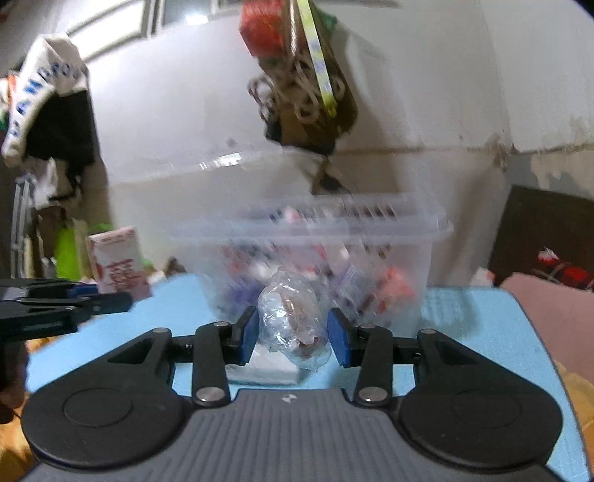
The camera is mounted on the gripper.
<question>Depth check: is the spot at [355, 353] in front of the spot at [185, 111] from the camera's point of view?
[1] Yes
[2] No</question>
<answer>[1]</answer>
<question>distance camera the spot at [338, 112]
[1] 2186 millimeters
[2] 704 millimeters
[3] 1240 millimeters
[4] 399 millimeters</question>
<answer>[2]</answer>
<question>Tell me how far into the scene the spot at [232, 178] sits, measured from the camera.
[1] 1008 millimeters
[2] 1969 millimeters
[3] 3848 millimeters</question>
<answer>[1]</answer>
<question>the camera and the spot at [491, 404] less than 30 millimeters apart?
[1] No
[2] Yes</question>
<answer>[1]</answer>
<question>Find the depth of the spot at [473, 293].
[1] 36 millimeters
[2] 152 millimeters
[3] 74 millimeters
[4] 315 millimeters</question>
<answer>[4]</answer>
<question>distance camera the spot at [432, 314]
[1] 64 millimeters
[2] 286 millimeters
[3] 136 millimeters</question>
<answer>[2]</answer>
